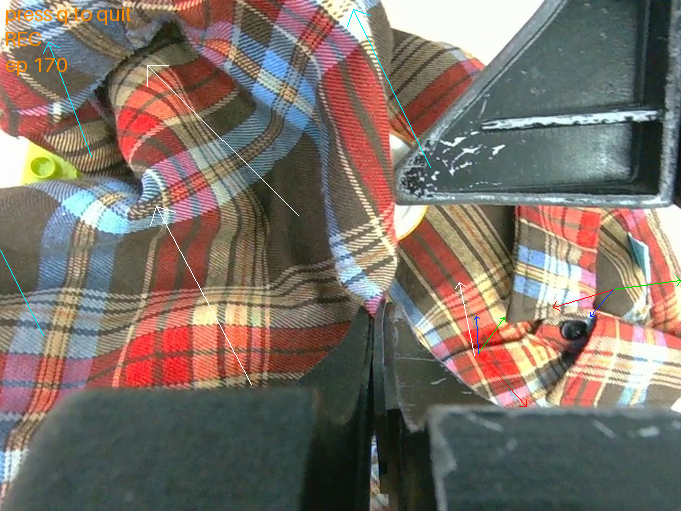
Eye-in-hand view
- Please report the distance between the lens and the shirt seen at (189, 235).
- around 15.7 cm
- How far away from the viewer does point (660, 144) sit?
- around 10.9 cm
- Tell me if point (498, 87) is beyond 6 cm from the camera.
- yes
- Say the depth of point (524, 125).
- around 12.9 cm
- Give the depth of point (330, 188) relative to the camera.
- around 13.8 cm
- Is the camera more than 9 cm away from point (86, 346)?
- yes
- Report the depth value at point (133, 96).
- around 14.7 cm
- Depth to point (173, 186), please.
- around 15.0 cm
